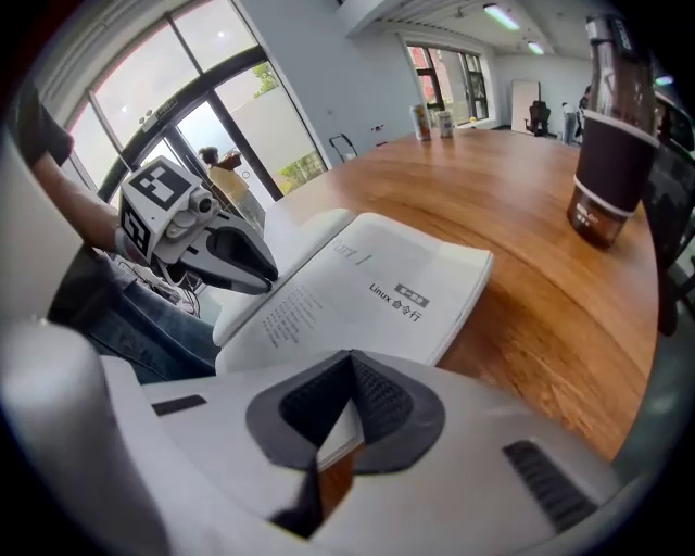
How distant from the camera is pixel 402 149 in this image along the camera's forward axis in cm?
53.8

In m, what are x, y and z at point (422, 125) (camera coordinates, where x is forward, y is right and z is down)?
(0.492, 0.287, -0.585)

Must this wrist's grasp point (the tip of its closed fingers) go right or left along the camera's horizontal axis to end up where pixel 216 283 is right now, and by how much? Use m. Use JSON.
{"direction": "left", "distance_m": 0.142}

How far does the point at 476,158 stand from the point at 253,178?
117.22 inches

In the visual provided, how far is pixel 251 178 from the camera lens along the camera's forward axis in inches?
87.39

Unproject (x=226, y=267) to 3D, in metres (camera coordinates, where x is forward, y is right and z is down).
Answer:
(0.151, -0.133, -0.005)

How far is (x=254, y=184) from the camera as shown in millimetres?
2291

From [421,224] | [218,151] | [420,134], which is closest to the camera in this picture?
[421,224]

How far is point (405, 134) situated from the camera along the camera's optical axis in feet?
8.09

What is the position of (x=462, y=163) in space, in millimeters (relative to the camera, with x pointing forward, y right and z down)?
(306, 266, -261)

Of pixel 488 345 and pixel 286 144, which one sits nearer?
pixel 488 345

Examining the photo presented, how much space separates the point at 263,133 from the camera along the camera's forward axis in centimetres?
190.1

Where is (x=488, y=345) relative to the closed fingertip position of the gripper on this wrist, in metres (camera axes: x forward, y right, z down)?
(-0.003, 0.118, 0.007)

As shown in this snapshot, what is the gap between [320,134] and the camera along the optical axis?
6.665 feet

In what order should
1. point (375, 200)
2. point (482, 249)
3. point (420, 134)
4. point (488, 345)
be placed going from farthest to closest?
1. point (420, 134)
2. point (375, 200)
3. point (482, 249)
4. point (488, 345)

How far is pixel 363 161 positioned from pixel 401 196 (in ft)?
1.41

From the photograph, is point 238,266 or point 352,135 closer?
point 238,266

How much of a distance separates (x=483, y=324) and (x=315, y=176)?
10.531 feet

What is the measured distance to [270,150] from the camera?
2106 millimetres

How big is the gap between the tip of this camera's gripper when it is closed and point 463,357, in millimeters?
98

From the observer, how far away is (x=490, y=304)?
0.12 metres

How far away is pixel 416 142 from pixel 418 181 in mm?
443

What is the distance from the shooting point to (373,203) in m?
0.32

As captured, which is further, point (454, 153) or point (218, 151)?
point (218, 151)

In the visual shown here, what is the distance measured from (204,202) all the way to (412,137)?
0.91 meters
